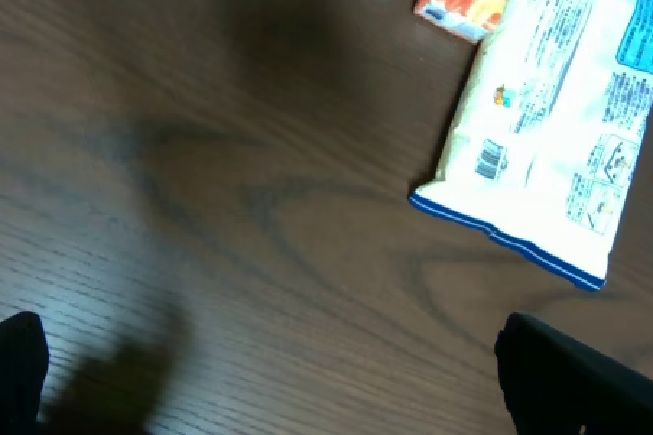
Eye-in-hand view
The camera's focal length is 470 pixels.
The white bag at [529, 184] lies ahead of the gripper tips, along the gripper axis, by 19 centimetres.
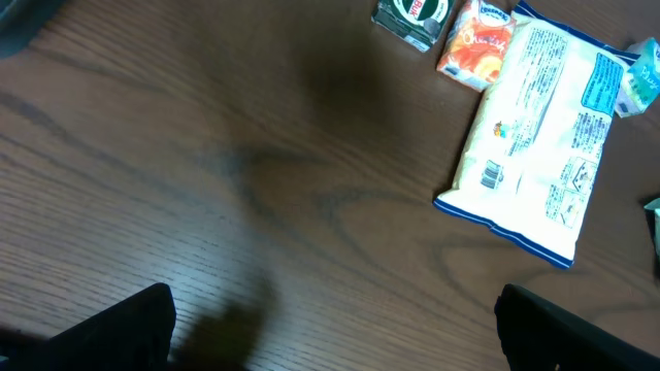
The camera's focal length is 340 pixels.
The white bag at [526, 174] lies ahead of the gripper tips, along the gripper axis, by 20 centimetres.
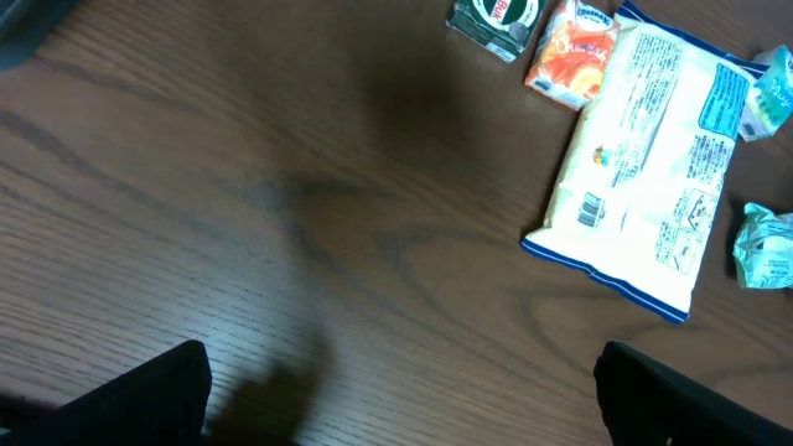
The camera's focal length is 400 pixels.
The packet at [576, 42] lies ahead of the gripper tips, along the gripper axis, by 26 centimetres.
